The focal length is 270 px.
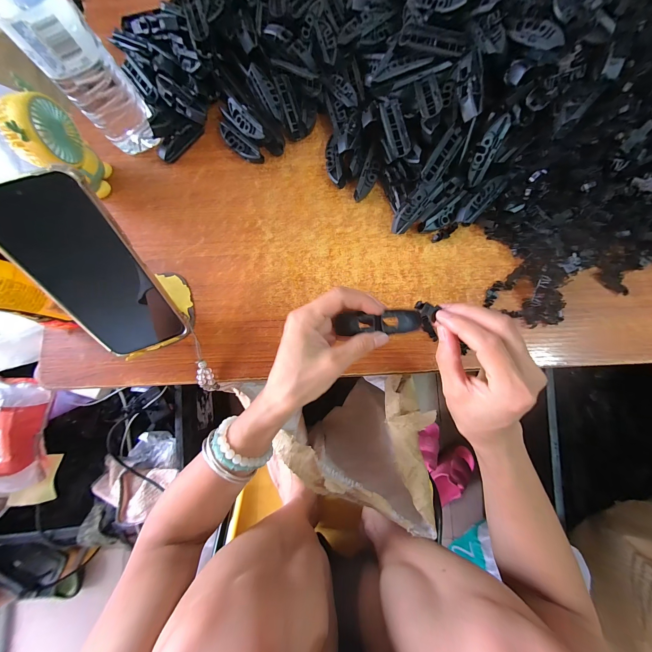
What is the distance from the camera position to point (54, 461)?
0.595m

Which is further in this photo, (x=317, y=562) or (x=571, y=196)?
(x=571, y=196)

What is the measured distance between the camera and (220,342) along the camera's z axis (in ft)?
1.082

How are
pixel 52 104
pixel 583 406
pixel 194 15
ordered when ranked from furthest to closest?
pixel 583 406, pixel 194 15, pixel 52 104

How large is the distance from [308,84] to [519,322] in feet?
1.283

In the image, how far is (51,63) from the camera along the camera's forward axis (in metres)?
0.263

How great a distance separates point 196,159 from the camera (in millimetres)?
375

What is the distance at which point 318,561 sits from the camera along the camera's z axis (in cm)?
25.5

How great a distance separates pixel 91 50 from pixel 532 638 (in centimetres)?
58.4

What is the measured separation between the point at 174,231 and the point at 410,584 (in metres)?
0.451

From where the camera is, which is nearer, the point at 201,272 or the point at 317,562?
the point at 317,562

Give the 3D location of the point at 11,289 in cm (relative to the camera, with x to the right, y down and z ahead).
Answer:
(-28.9, -3.4, 25.1)

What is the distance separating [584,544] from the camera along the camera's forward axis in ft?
1.866

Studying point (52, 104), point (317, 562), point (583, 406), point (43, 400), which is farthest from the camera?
point (583, 406)

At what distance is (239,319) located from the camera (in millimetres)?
333

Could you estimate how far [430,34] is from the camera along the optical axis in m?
0.302

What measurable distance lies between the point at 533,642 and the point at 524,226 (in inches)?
14.03

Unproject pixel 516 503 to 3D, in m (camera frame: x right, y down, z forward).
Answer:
(0.168, 0.157, 0.242)

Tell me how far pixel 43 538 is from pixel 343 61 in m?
1.034

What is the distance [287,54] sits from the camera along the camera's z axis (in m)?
0.346

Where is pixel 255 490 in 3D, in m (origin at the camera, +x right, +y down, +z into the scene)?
(-0.126, 0.293, 0.486)

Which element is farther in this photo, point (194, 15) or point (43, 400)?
point (43, 400)

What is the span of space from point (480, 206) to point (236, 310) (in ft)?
1.024
